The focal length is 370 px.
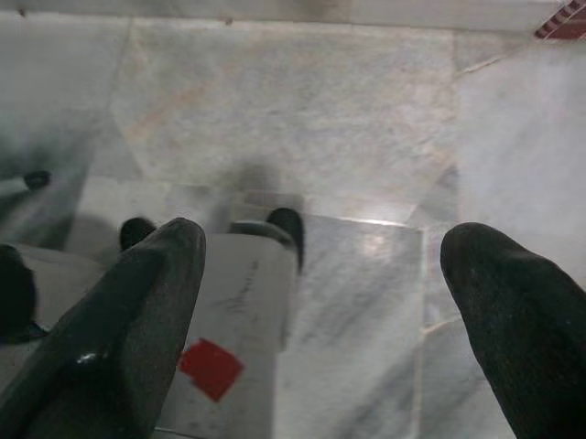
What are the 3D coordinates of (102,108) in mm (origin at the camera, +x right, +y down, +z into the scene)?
(-341, -198, 664)

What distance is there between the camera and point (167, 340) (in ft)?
0.252

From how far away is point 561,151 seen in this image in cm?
58.4

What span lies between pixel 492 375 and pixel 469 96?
0.614 metres

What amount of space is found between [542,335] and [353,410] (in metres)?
0.621

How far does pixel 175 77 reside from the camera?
0.647m

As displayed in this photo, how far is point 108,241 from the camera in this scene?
66.4 cm

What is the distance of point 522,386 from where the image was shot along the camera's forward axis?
69mm

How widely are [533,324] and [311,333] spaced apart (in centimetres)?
57.9

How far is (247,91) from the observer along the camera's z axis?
0.632 meters

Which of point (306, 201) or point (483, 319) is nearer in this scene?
point (483, 319)

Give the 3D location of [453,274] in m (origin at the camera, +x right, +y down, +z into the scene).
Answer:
(0.042, 0.015, 0.097)

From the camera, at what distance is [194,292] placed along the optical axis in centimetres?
9.9

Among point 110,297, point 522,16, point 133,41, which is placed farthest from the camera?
point 133,41

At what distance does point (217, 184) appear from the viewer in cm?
63.8

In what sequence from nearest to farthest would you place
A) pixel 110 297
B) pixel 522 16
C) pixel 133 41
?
pixel 110 297 → pixel 522 16 → pixel 133 41

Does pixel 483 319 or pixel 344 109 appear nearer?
pixel 483 319

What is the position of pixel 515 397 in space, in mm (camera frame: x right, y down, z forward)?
(43, 34, 72)

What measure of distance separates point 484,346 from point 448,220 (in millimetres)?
555

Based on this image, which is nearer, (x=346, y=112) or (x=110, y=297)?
(x=110, y=297)

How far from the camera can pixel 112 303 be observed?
0.062 metres

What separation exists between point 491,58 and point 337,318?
0.489 metres

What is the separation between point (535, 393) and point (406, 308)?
56.5 centimetres
